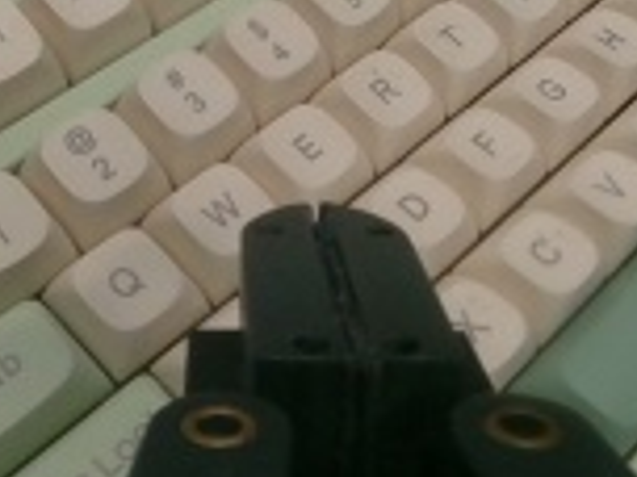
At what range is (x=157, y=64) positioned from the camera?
0.146 meters

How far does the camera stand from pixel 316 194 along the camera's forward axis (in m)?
0.145

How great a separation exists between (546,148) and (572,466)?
0.323 ft

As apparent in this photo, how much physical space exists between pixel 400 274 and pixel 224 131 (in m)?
0.065

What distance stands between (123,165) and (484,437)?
8.2cm

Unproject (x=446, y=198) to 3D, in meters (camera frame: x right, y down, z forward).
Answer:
(0.020, -0.006, 0.147)

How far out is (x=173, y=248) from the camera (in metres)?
0.135

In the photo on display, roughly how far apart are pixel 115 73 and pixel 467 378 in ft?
0.315

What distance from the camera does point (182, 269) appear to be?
0.133 meters

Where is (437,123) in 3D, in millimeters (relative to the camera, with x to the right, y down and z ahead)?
(20, -20, 160)

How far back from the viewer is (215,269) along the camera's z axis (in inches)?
5.29

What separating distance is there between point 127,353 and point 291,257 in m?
0.045

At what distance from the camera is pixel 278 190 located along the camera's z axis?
0.472ft

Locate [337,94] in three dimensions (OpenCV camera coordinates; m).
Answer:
(0.003, -0.024, 0.154)

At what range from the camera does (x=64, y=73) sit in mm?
149

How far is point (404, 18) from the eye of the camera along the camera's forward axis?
0.170 meters

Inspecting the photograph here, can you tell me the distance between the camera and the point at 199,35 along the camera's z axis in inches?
6.27
